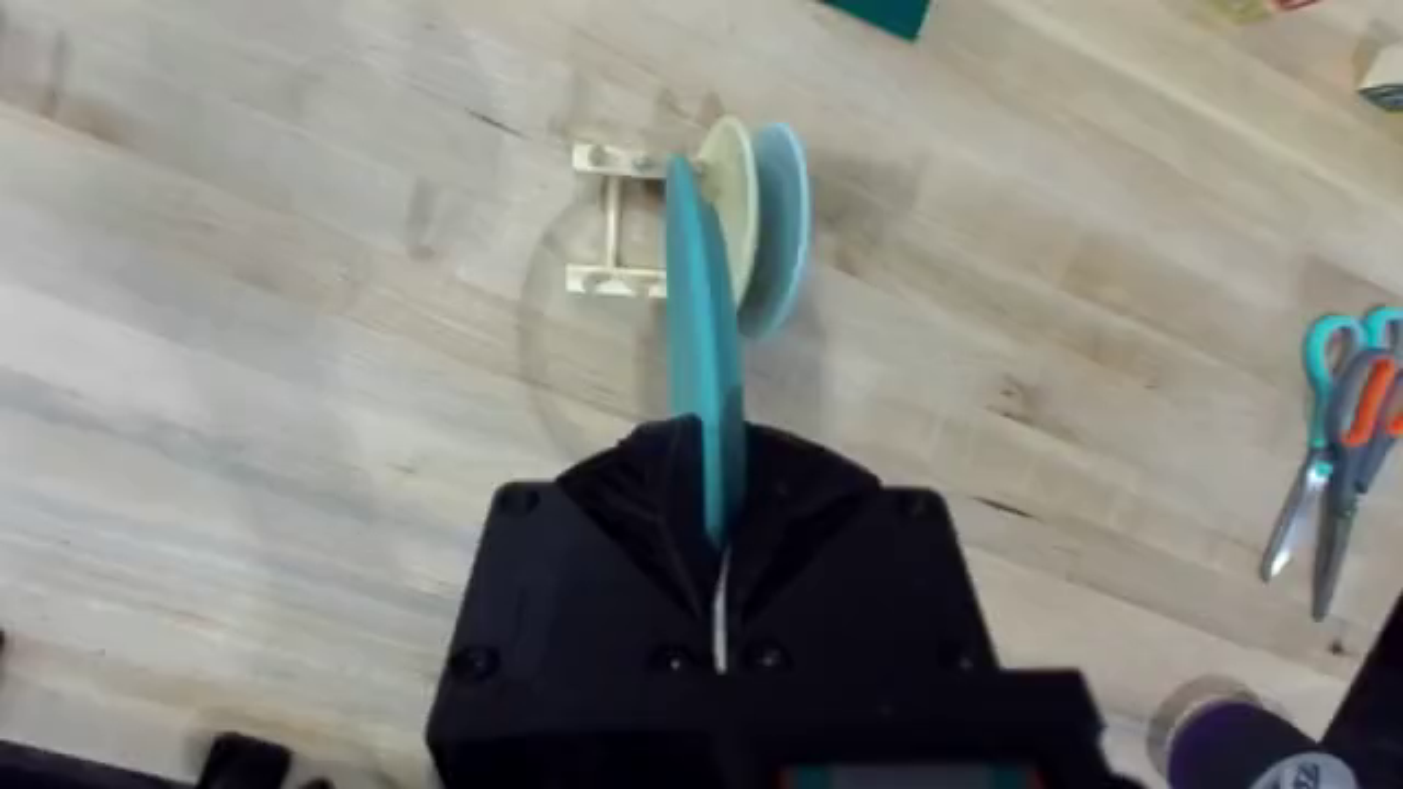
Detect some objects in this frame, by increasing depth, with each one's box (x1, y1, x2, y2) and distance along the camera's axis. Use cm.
cream plate: [697, 116, 758, 305]; 39.4 cm
light blue plate: [739, 125, 811, 340]; 39.9 cm
scissors: [1311, 348, 1403, 620]; 55.3 cm
scissors: [1261, 307, 1403, 581]; 55.5 cm

